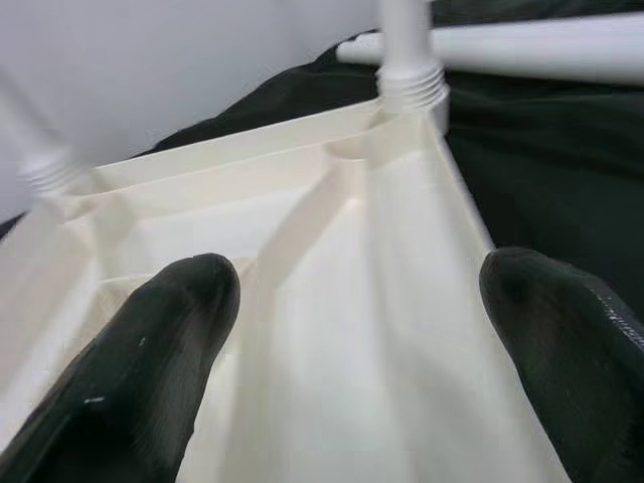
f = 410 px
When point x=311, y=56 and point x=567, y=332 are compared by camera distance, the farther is point x=311, y=56.
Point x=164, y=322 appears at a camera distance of 67 millimeters.
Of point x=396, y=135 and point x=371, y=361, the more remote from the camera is point x=396, y=135.
